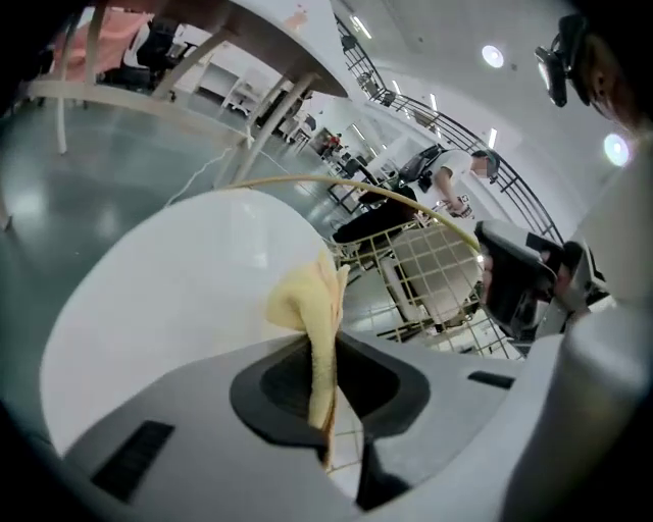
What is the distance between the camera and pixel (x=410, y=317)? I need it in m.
0.681 m from the camera.
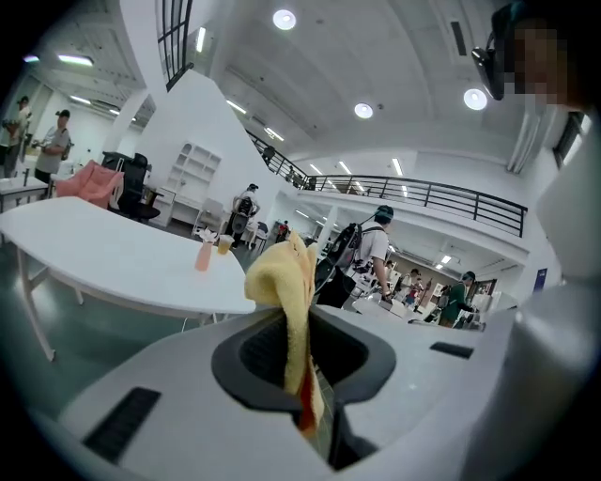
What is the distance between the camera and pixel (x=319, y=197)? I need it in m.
5.353 m from the camera.
